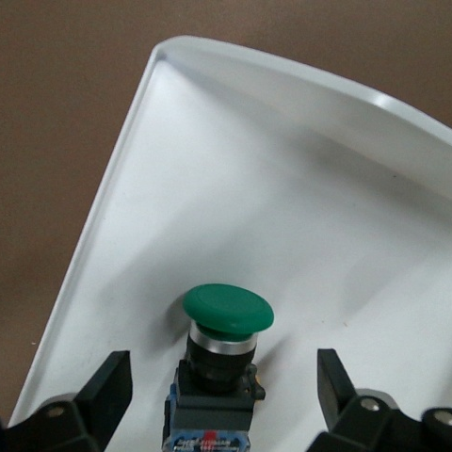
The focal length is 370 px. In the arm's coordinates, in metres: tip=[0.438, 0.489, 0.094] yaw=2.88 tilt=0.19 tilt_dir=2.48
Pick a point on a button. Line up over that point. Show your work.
Button: at (227, 315)
Spot straight below the gripper: (224, 360)
Error right in the picture ≈ 0.000 m
Error up in the picture ≈ 0.028 m
Picture right, in the arm's axes = (cos(yaw), sin(yaw)) = (cos(2.88), sin(2.88)) = (-0.966, 0.259)
Picture up, in the arm's axes = (-sin(yaw), cos(yaw)) = (-0.259, -0.966)
Move = error right · picture right + error up · picture up = 0.000 · (-0.966, 0.259) + 0.028 · (-0.259, -0.966) = (-0.007, -0.027) m
Target = tip + move = (0.438, 0.489) + (-0.007, -0.027) = (0.431, 0.462) m
Distance to move = √((-0.007)² + (-0.027)²) = 0.028 m
Lined up already (within 0.02 m)? 0.028 ≥ 0.02, so no
